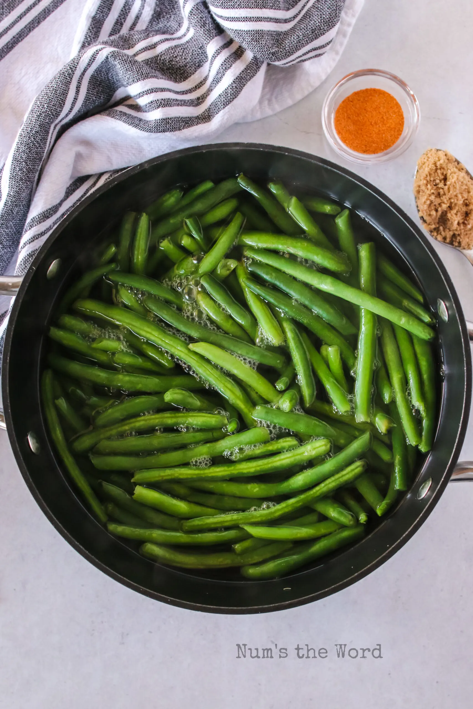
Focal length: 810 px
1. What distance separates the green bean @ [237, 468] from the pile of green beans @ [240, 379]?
Approximately 56 millimetres
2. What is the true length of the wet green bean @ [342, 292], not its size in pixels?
Approximately 131 millimetres
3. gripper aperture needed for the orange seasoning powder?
Approximately 49 millimetres
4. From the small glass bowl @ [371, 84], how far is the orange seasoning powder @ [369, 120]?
Approximately 33 millimetres
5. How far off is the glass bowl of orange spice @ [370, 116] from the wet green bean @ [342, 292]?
Approximately 146 millimetres
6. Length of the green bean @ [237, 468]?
Approximately 121 millimetres
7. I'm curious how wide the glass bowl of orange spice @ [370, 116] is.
Approximately 66 millimetres
